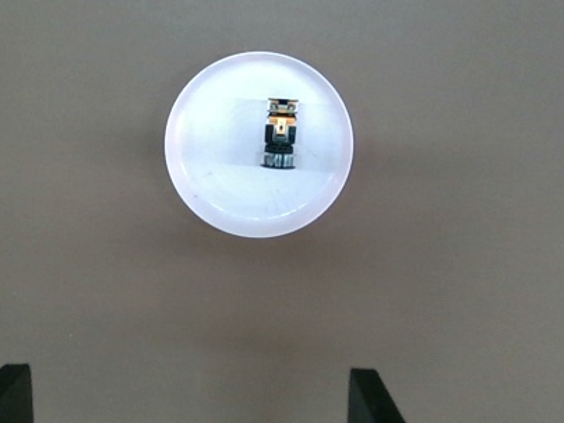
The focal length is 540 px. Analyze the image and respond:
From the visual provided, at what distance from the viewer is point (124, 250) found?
1.885 feet

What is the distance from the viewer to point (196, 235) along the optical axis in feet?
1.876

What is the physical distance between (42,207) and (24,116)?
9.8cm

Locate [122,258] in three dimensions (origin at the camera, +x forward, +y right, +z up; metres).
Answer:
(0.577, -0.174, -0.051)

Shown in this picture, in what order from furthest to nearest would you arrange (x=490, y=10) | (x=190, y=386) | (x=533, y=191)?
(x=190, y=386), (x=533, y=191), (x=490, y=10)

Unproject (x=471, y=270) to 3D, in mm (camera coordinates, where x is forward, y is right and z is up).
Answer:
(590, 197, -61)

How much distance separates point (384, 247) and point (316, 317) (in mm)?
107

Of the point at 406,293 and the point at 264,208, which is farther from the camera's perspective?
the point at 406,293

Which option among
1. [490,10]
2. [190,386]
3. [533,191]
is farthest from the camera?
[190,386]

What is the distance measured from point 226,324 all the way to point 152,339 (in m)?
0.086

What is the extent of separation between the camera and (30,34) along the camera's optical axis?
0.509 metres

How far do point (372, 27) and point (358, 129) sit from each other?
3.88 inches

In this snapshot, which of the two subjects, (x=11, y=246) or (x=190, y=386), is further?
(x=190, y=386)

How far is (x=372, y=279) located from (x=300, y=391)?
155 millimetres

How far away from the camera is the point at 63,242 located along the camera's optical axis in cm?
57.0

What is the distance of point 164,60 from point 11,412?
439mm

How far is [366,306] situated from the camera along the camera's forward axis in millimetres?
599

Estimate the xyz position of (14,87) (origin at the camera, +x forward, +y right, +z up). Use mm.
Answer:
(522, -273, 127)

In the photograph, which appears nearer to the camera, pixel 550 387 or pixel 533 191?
pixel 533 191

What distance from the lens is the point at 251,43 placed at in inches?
20.43

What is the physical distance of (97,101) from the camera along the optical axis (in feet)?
1.737

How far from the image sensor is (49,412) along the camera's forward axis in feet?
2.060

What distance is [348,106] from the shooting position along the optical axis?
539 millimetres
